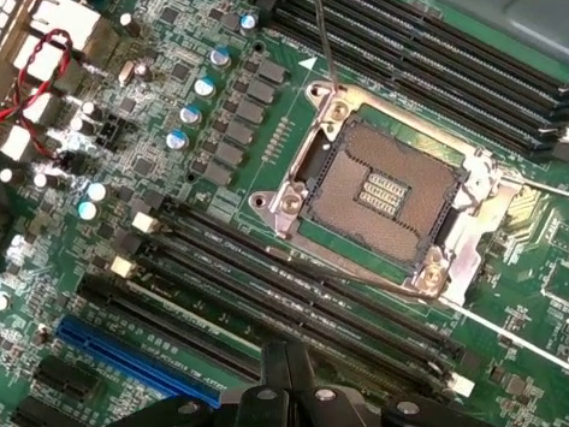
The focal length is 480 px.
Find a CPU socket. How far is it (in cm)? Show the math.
Location: (420, 209)
Endpoints: (298, 154), (476, 243)
Size in the image = √((476 - 298)² + (243 - 154)²) = 199 px
Actual size ≈ 8.5 cm
Distance = focal length · actual size / size in the image = 480 · 8.5 / 199 = 20.5 cm
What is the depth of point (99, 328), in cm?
21.2
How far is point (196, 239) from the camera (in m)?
0.21
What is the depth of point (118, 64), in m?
0.22
